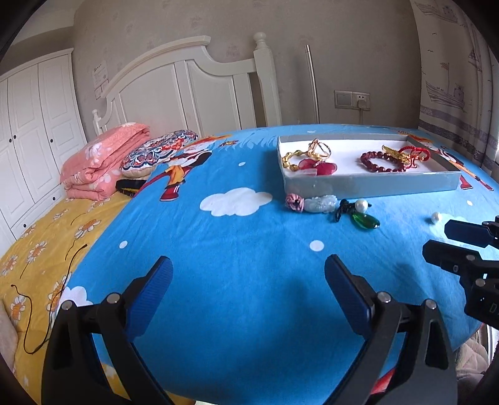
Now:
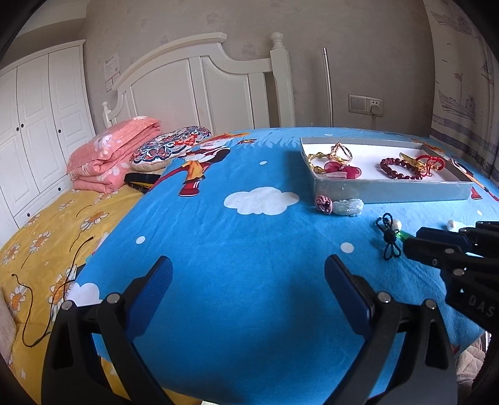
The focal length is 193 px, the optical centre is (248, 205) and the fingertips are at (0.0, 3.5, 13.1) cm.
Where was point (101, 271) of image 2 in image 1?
[89, 275]
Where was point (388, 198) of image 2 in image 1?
[366, 192]
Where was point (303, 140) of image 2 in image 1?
[281, 138]
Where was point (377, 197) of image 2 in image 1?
[353, 192]
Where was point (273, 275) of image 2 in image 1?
[238, 274]
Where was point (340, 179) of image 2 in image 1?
[310, 176]
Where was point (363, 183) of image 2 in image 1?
[337, 179]
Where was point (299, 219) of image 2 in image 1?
[269, 219]
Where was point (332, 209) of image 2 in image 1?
[303, 207]
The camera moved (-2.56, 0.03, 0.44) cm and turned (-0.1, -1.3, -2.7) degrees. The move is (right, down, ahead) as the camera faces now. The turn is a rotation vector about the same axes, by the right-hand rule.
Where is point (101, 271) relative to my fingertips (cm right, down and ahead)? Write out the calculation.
Match in image 1: (89, 275)
Lens distortion: too large to triangulate
Depth ≈ 15.3 cm
Right of the camera ≈ -15.8 cm
Down from the camera ≈ 7.1 cm
Offset = (right, down, depth) - fingertips = (-15.8, 7.1, 15.3) - (0.0, 3.5, 13.1) = (-15.8, 3.6, 2.2) cm
Between the fingers? no
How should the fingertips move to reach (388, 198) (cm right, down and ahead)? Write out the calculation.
Match in image 1: (366, 192)
Lens distortion: too large to triangulate
Depth ≈ 18.0 cm
Right of the camera ≈ 16.2 cm
Down from the camera ≈ -0.8 cm
Offset = (right, down, depth) - fingertips = (16.2, -0.8, 18.0) - (0.0, 3.5, 13.1) = (16.2, -4.3, 4.9) cm
Between the fingers? no
